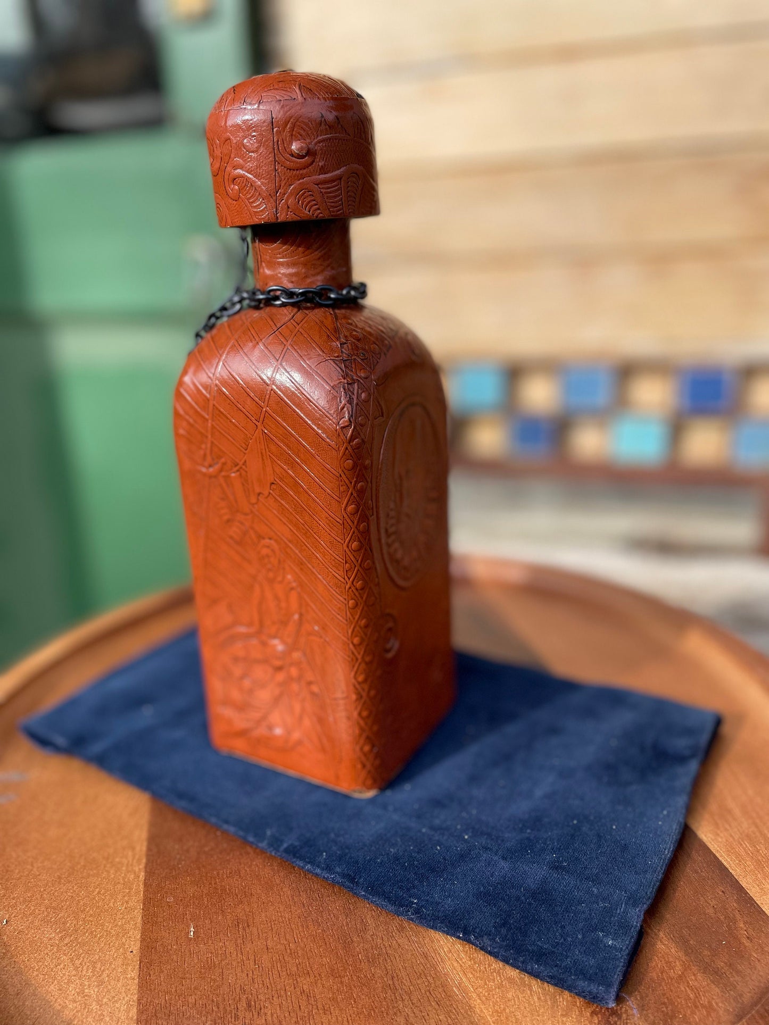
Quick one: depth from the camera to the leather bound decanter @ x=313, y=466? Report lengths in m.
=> 0.354m
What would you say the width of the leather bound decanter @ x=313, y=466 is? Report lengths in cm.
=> 9.8cm
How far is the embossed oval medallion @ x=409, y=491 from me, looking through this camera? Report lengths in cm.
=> 38.7cm
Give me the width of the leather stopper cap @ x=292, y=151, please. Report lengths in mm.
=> 59mm
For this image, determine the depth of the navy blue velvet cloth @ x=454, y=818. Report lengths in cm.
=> 36.7cm
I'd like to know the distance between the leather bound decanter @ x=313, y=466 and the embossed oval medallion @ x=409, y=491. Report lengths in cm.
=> 4.9cm
